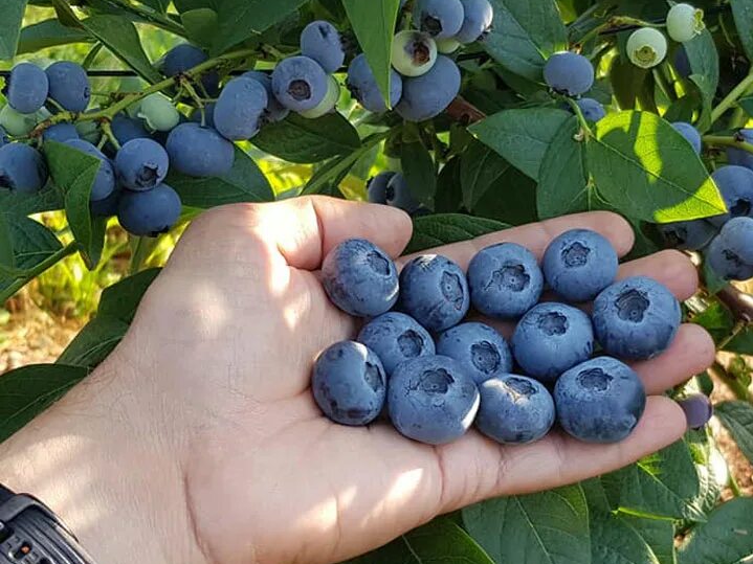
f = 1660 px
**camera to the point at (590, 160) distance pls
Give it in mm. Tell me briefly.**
397 mm, roughly.

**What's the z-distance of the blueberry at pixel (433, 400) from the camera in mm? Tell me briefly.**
I'd estimate 390 mm.

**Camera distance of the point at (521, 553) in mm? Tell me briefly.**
I'd estimate 378 mm.

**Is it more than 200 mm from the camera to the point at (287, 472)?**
yep

